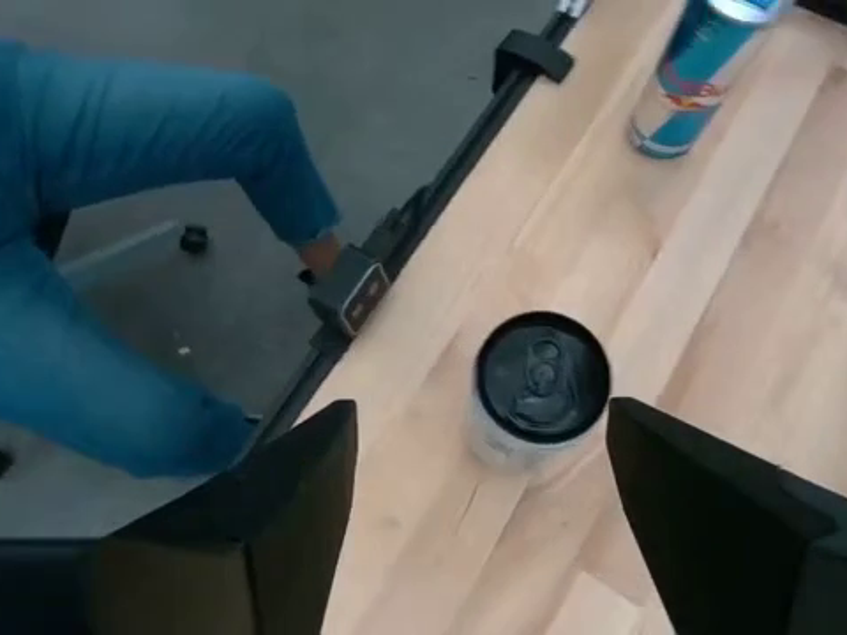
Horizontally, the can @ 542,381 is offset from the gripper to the right.
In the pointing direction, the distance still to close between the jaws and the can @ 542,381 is 4.3in.
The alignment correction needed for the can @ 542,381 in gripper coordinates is 1.3in to the right and 1.9in down.
